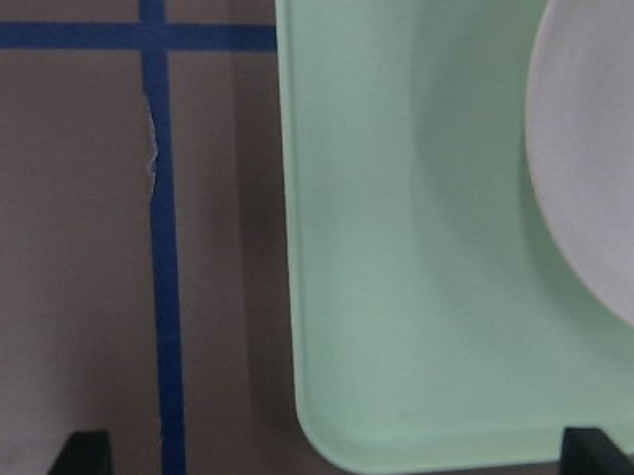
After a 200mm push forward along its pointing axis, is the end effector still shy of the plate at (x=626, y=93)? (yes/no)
No
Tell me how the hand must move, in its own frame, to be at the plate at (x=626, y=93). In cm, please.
Shift 12cm to the right, 8cm up and 15cm forward.
